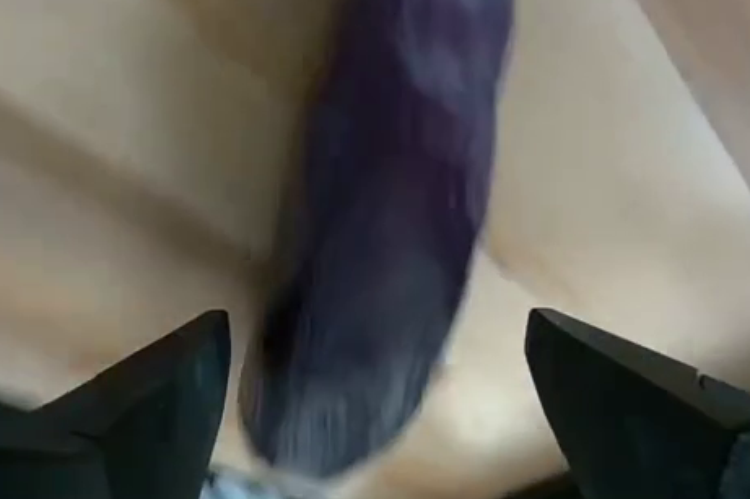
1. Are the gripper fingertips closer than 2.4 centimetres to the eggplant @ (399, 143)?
No
